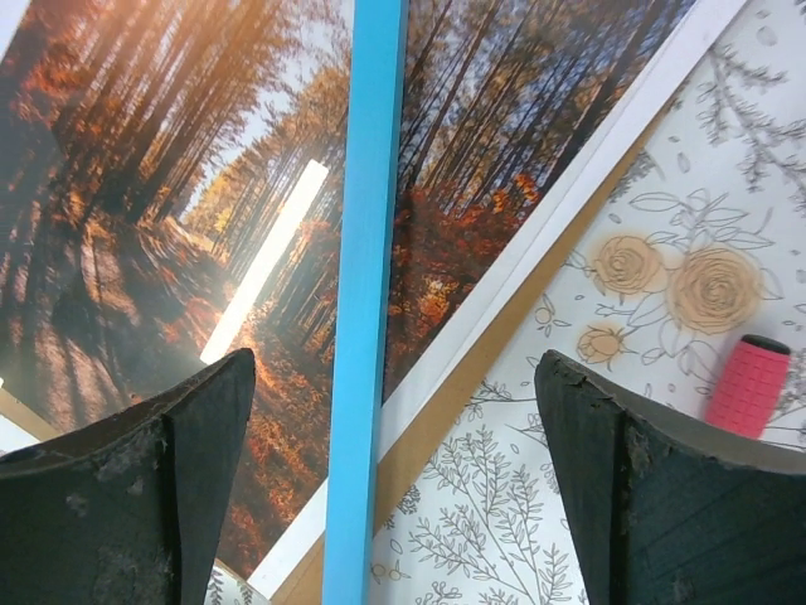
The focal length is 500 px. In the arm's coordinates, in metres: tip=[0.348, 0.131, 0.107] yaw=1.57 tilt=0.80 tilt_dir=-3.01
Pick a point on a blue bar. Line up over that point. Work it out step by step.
Blue bar: at (382, 19)
Going straight down, the gripper lands at: (420, 323)
Gap right in the image ≈ -0.012 m
Gap up in the image ≈ 0.130 m
Image right, in the arm's axes = (cos(yaw), sin(yaw)) = (cos(1.57), sin(1.57)) = (0.001, 1.000)
Image up, in the arm's axes = (-sin(yaw), cos(yaw)) = (-1.000, 0.001)
Move = gap right × image right + gap up × image up = -0.012 × (0.001, 1.000) + 0.130 × (-1.000, 0.001) = (-0.130, -0.012) m
Target = tip + move = (0.348, 0.131) + (-0.130, -0.012) = (0.218, 0.119) m
Length of the move = √((-0.130)² + (-0.012)²) = 0.131 m
Lined up to begin with (within 0.02 m)? 0.131 ≥ 0.02, so no
